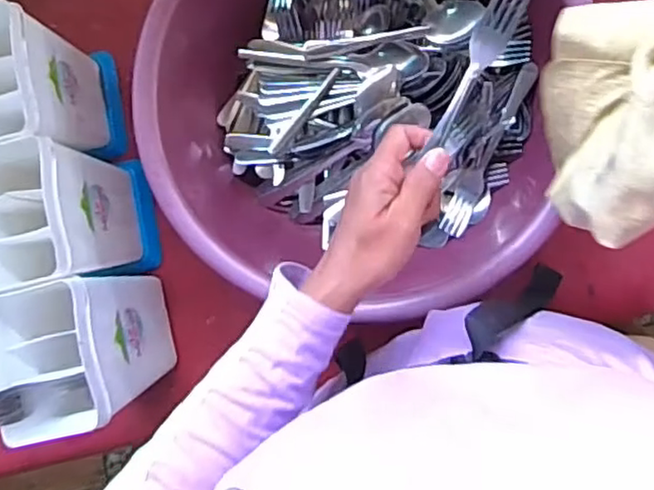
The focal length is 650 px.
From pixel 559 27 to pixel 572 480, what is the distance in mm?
258

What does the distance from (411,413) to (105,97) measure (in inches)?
20.52

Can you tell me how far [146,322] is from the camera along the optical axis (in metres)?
0.651

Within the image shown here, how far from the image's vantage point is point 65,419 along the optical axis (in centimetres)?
61.7

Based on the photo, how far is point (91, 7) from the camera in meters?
0.749

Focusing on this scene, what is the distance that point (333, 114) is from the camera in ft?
2.049

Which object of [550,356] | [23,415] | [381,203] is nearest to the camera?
[381,203]

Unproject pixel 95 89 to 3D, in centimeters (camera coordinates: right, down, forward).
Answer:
(-23.9, -16.7, 68.7)

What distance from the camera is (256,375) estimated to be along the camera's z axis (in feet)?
1.328

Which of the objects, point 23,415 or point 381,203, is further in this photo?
point 23,415

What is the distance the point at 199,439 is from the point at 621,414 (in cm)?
23.7

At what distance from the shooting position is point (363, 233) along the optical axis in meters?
0.388

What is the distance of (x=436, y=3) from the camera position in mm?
589

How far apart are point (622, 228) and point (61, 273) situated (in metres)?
0.433

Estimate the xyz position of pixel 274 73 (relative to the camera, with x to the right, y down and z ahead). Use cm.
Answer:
(-5.0, -17.1, 62.7)

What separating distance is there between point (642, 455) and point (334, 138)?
40.4cm

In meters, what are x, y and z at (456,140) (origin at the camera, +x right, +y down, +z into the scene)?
(0.124, -0.101, 0.599)

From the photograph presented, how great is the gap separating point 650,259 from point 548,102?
23.8 cm

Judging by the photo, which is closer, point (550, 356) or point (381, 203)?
point (381, 203)

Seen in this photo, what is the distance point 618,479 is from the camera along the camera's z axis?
0.908 feet

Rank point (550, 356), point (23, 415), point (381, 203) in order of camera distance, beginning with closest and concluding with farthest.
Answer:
point (381, 203) < point (550, 356) < point (23, 415)

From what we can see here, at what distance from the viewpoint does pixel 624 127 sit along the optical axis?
1.138 feet
